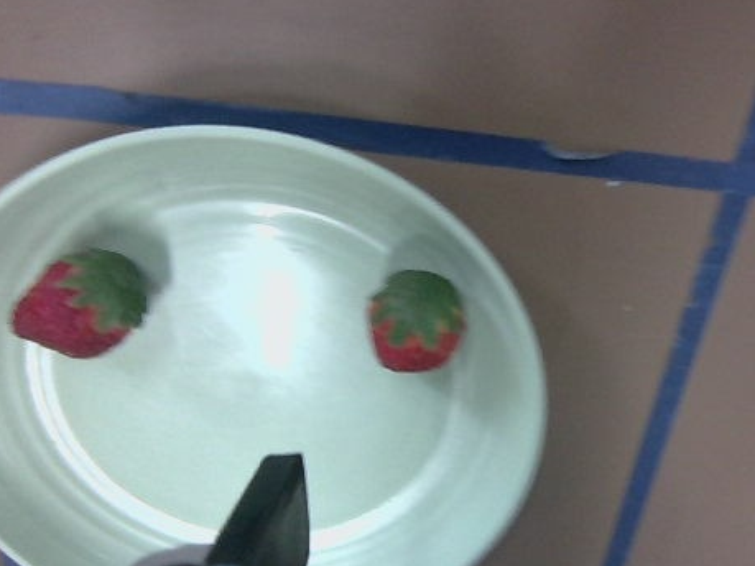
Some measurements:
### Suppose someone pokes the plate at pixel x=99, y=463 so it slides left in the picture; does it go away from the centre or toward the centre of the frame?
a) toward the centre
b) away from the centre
b

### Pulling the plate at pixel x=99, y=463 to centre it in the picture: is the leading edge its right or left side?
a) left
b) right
b

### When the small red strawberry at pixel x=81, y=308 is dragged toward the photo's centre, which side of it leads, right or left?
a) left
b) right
b

